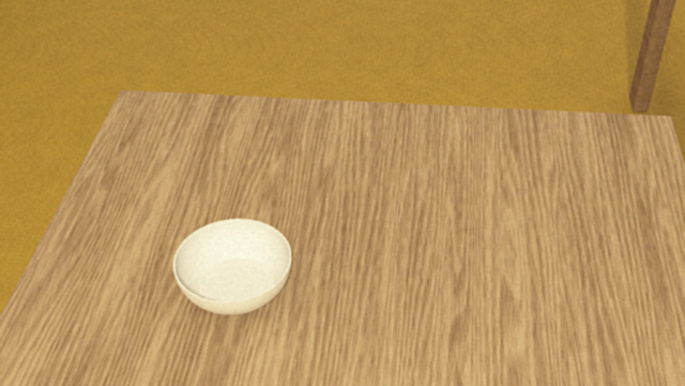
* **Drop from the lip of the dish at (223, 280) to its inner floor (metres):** 0.026 m
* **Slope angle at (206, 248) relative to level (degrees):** 60°
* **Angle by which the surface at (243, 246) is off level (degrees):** 52°
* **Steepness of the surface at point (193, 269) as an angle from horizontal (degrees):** 51°
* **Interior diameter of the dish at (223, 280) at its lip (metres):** 0.080 m
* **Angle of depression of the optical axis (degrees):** 41°
